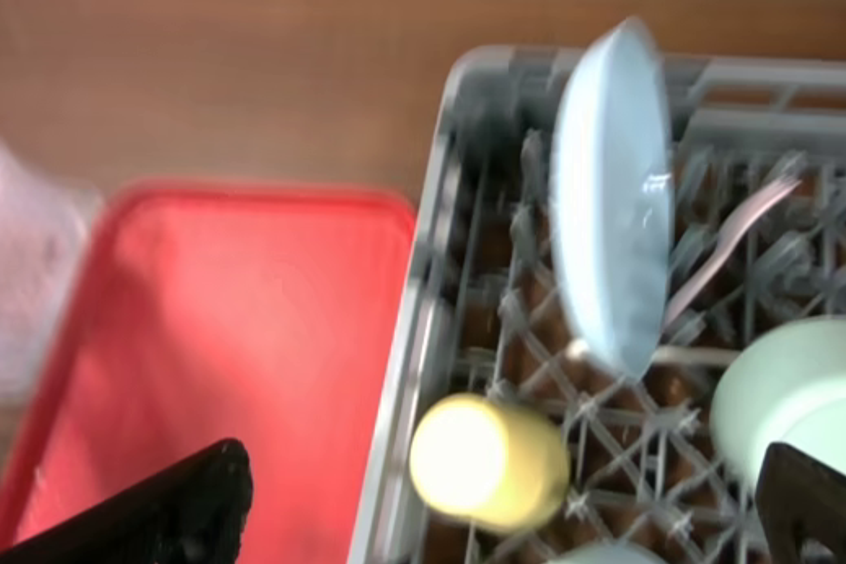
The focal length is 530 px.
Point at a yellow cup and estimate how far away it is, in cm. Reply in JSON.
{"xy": [486, 462], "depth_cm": 26.2}
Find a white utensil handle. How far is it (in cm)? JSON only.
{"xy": [729, 250], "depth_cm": 32.1}
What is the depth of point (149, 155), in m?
0.480
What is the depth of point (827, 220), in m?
0.368
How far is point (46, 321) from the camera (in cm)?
42.3
